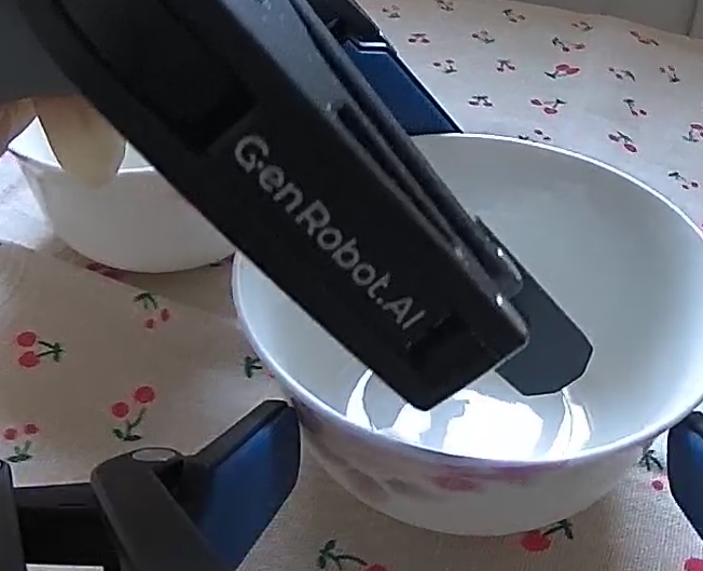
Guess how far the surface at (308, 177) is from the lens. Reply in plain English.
About 0.089 meters.
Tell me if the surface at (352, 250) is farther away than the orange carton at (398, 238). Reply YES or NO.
I can't tell, because I don't see any orange carton.
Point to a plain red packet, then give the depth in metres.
I can't find the plain red packet in this picture.
